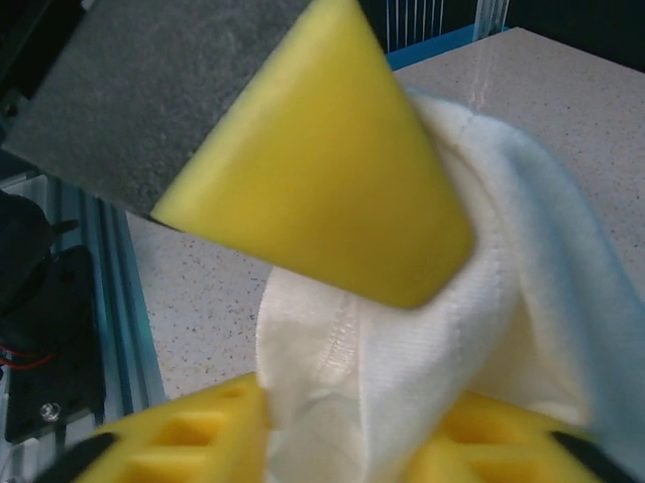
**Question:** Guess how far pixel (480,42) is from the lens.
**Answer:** 66.0 cm from the camera.

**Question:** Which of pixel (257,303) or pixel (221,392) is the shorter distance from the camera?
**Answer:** The closer one is pixel (221,392).

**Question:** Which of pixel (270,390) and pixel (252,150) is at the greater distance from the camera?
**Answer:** Looks like pixel (270,390).

